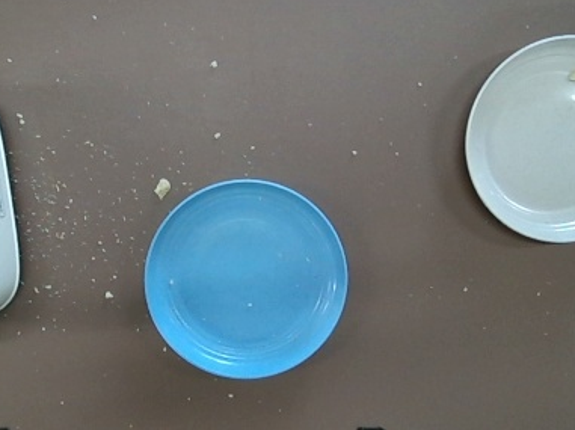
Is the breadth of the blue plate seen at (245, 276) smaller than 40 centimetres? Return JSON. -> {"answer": true}
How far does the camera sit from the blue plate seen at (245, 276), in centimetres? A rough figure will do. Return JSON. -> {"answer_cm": 59}
